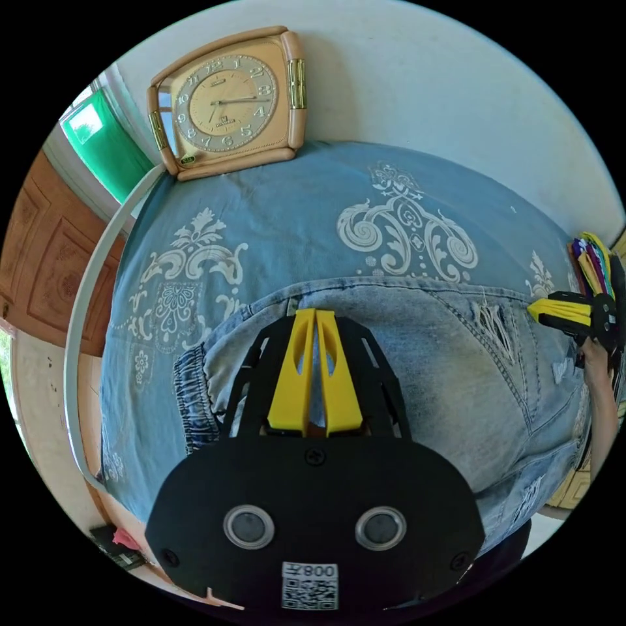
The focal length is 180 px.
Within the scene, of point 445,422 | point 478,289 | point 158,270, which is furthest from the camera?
point 158,270

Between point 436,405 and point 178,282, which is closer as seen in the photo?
point 436,405

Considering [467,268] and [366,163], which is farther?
[366,163]

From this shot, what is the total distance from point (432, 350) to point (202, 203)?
562 mm

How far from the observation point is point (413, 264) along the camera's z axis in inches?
10.68

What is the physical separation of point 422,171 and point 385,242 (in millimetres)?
306

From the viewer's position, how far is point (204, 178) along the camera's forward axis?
389mm

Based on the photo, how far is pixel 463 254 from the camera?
270 millimetres

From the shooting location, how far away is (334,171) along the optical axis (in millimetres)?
345

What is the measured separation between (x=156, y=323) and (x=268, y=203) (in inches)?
12.82

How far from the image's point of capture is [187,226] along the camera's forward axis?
334 millimetres

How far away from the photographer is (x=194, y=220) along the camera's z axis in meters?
0.337

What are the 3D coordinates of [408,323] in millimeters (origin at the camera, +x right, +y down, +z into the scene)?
(121, 7, 218)

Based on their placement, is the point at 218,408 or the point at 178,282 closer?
the point at 218,408

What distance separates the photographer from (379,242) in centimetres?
28.5

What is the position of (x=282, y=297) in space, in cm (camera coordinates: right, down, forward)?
(-4.1, -2.6, 23.0)

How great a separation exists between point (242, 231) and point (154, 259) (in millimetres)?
240

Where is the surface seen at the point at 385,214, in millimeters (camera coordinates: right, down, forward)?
(134, -198, 303)

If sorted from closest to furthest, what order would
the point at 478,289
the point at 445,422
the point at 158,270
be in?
the point at 445,422 → the point at 478,289 → the point at 158,270

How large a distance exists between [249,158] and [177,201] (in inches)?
9.42

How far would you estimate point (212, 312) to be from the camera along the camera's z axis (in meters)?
0.271

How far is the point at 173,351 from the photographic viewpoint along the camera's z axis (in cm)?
25.6

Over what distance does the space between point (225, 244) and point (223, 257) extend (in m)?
0.029
